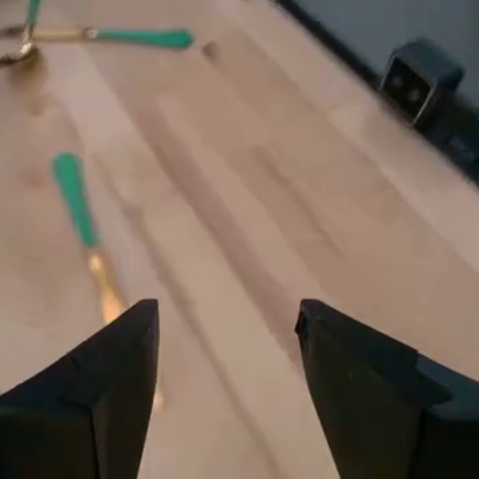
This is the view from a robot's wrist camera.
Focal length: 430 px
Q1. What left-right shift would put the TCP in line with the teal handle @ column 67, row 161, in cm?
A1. 12.3 cm left.

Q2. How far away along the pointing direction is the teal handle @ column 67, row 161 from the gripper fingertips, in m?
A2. 0.277 m.

